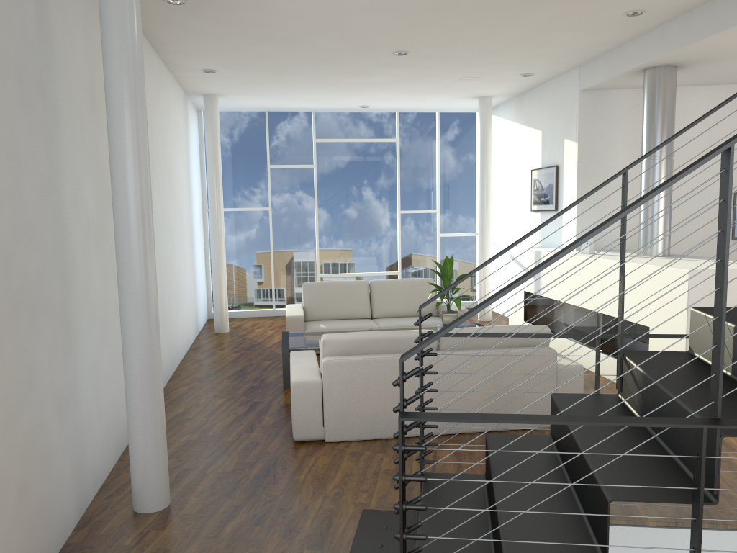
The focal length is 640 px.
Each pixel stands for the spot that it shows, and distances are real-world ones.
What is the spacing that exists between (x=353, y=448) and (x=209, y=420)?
100 centimetres

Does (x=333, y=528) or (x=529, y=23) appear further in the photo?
(x=529, y=23)

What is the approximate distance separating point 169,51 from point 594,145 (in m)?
3.52

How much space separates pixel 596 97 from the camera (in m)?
5.41

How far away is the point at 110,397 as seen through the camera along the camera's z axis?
121 inches

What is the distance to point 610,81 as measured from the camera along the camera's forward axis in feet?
16.5

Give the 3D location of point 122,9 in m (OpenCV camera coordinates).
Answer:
(-0.91, -1.05, 2.37)

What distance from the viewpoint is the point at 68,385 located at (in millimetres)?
2479

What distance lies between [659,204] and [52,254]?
13.2 feet

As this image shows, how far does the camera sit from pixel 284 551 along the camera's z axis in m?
2.28

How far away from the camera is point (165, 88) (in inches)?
199

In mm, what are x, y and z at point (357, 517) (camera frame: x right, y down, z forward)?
(-44, 887, 2526)

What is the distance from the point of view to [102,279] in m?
3.02

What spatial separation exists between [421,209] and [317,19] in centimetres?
405

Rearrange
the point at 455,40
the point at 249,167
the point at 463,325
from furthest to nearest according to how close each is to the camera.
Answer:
1. the point at 249,167
2. the point at 463,325
3. the point at 455,40

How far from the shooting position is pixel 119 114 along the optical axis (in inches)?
94.7

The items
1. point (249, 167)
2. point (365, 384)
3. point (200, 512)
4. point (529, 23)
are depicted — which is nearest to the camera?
point (200, 512)

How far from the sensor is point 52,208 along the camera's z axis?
237cm

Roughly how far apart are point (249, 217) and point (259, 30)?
352cm

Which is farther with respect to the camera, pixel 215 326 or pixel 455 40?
pixel 215 326

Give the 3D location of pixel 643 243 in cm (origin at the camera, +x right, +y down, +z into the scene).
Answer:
(204, -37, 474)

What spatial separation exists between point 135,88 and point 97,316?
1070 millimetres

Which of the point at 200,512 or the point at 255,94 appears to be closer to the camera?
the point at 200,512
